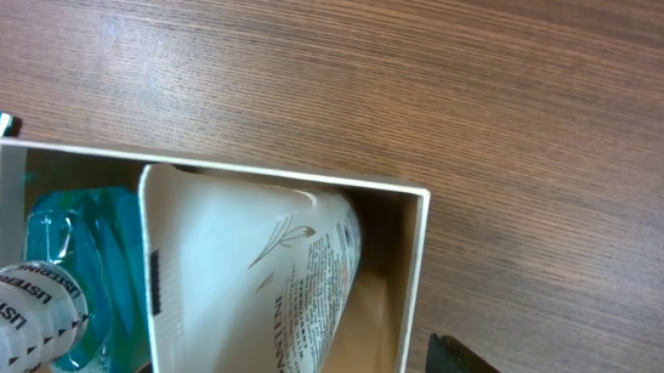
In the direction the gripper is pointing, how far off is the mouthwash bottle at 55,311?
2.0 centimetres.
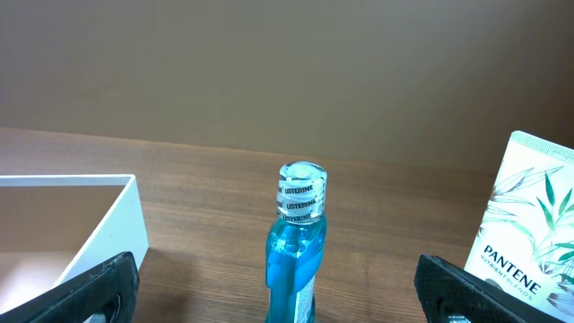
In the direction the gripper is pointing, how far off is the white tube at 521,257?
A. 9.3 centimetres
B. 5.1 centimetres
B.
